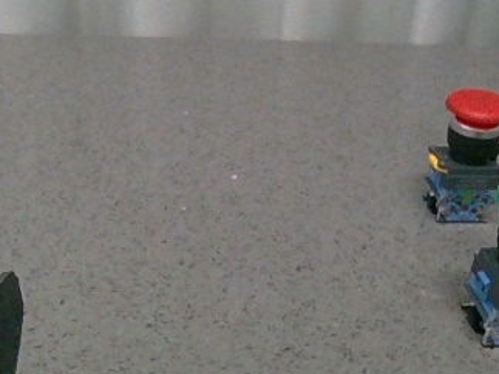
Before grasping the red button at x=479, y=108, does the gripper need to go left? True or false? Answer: False
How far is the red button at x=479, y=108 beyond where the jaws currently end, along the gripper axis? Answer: About 236 mm
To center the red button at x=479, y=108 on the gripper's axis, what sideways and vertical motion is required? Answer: 144 mm to the right, 80 mm down
